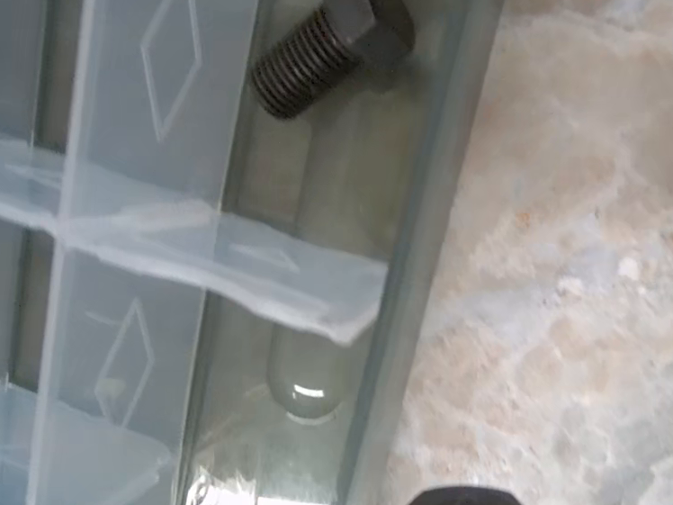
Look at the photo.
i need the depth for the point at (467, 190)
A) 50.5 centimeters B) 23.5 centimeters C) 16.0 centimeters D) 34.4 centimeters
C) 16.0 centimeters
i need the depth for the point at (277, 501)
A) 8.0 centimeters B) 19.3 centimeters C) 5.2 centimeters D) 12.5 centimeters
B) 19.3 centimeters
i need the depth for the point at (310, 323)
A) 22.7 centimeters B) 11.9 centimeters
B) 11.9 centimeters
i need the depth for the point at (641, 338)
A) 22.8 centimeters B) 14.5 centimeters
B) 14.5 centimeters
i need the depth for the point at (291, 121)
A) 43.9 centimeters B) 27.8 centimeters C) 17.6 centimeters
C) 17.6 centimeters
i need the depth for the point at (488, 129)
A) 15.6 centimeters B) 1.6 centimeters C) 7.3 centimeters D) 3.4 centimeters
A) 15.6 centimeters
